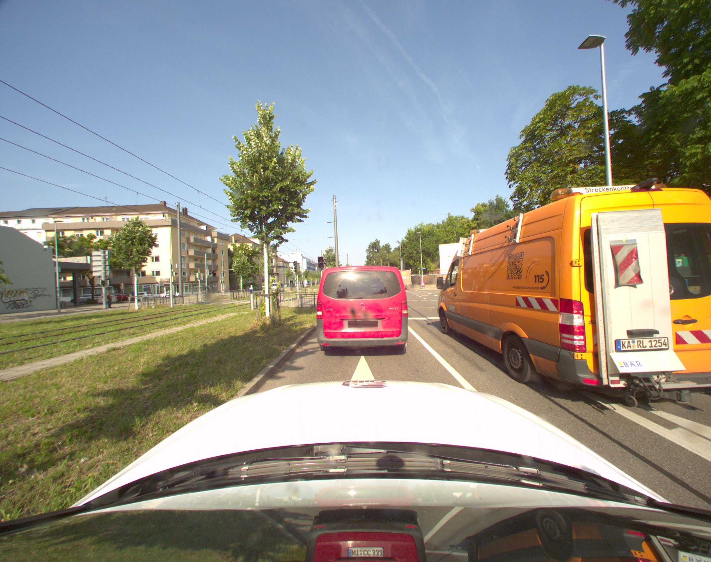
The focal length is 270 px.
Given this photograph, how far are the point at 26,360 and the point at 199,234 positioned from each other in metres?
65.0

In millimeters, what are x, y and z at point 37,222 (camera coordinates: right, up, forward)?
(-64842, 11209, 53369)

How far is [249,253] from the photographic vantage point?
250 feet

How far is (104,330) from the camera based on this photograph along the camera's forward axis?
9.69 meters

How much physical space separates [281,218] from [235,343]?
384 centimetres

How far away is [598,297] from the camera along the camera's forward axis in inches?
111

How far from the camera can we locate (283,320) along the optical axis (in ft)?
30.7

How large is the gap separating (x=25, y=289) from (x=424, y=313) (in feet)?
130

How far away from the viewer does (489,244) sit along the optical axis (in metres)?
4.97

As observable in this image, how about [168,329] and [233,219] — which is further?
[168,329]

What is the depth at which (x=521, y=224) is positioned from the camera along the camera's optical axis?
4020mm

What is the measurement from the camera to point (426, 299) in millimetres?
20468

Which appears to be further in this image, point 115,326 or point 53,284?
point 53,284

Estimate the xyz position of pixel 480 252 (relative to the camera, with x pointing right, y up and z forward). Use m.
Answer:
(2.41, 0.52, 5.36)

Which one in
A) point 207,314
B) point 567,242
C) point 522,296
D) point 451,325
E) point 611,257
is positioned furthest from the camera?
point 207,314

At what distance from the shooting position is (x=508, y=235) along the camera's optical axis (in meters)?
4.36

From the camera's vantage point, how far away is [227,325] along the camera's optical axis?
30.4ft

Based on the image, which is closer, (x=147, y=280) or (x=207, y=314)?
(x=207, y=314)

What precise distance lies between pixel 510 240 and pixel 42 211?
8801 cm

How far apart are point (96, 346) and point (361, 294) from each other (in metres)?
7.12

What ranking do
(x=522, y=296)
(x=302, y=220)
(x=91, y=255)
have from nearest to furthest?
(x=522, y=296), (x=302, y=220), (x=91, y=255)

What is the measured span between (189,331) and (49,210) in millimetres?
80187

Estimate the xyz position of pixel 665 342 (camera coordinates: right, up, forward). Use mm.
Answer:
(3040, -614, 2649)
